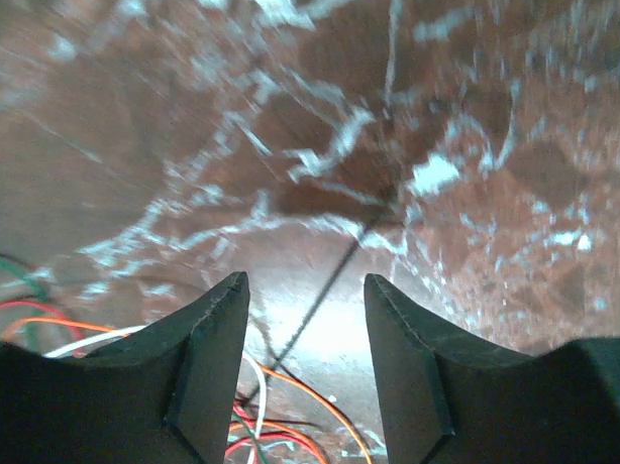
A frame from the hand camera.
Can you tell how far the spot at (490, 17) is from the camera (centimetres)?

Approx. 14.5 centimetres

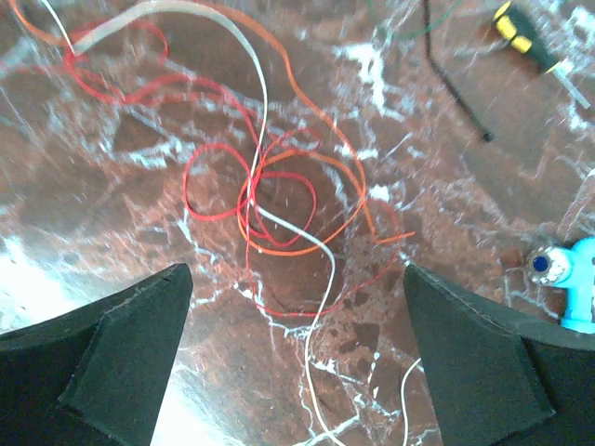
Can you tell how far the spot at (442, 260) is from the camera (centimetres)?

Approx. 34.6 centimetres

